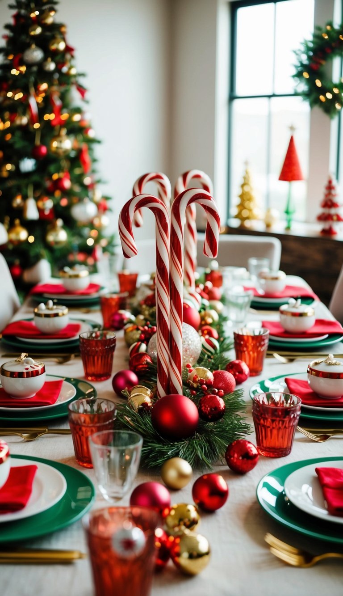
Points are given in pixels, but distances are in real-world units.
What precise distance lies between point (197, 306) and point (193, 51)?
4187 millimetres

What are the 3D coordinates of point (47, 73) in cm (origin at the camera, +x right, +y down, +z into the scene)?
(-82, -148, 382)

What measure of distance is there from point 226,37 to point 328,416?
467 centimetres

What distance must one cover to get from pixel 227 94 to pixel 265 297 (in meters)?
3.59

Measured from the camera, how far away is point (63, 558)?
0.67 metres

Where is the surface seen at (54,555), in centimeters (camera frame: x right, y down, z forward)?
(-14, 30, 67)

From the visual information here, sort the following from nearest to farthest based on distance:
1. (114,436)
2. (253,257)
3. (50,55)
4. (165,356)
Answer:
(114,436), (165,356), (253,257), (50,55)

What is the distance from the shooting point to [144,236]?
18.1 feet

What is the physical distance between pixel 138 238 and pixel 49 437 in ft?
14.9

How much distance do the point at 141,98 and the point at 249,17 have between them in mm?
1142

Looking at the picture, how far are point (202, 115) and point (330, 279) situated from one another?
2092mm

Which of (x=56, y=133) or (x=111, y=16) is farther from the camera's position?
(x=111, y=16)

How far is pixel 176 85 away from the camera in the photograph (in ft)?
17.6

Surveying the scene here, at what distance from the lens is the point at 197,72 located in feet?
16.9

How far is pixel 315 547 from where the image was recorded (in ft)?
2.32

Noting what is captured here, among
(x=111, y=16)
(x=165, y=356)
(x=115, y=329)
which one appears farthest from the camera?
(x=111, y=16)

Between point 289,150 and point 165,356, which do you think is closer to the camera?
point 165,356

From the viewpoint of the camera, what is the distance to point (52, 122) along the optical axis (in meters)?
3.88

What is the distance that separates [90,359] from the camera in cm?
129

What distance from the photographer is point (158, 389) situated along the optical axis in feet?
3.55

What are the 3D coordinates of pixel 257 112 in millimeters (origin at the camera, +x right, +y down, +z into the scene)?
(750, -1616, 5047)

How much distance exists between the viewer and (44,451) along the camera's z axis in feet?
3.16

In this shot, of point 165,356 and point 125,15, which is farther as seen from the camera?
point 125,15
